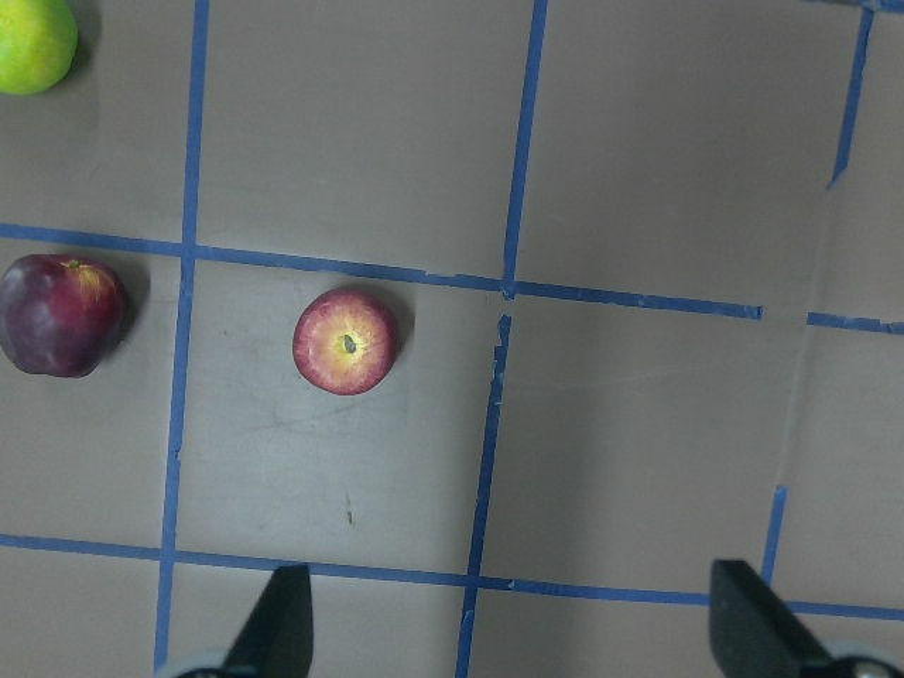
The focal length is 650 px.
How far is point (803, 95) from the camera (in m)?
0.49
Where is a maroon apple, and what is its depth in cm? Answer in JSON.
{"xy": [64, 304], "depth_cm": 42.6}
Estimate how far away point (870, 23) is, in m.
0.49
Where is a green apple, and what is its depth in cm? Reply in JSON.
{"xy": [38, 34], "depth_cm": 41.4}
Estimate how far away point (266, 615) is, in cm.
12.3
